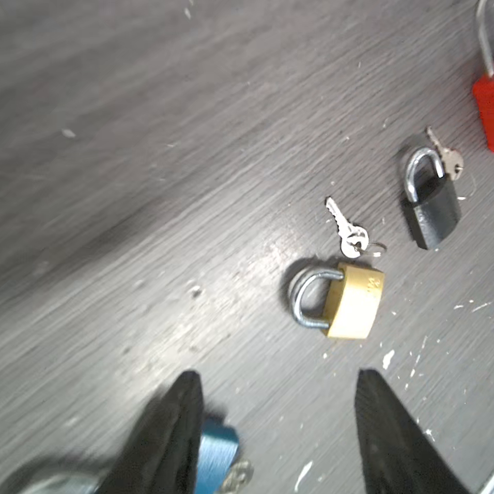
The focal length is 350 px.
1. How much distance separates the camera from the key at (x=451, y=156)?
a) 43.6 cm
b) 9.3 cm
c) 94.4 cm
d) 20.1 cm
d) 20.1 cm
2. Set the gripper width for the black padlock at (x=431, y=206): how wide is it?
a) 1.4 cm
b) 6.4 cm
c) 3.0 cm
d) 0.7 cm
c) 3.0 cm
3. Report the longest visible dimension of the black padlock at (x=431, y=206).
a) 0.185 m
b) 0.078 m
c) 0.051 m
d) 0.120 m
c) 0.051 m
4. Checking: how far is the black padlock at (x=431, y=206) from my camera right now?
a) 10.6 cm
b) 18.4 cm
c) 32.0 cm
b) 18.4 cm
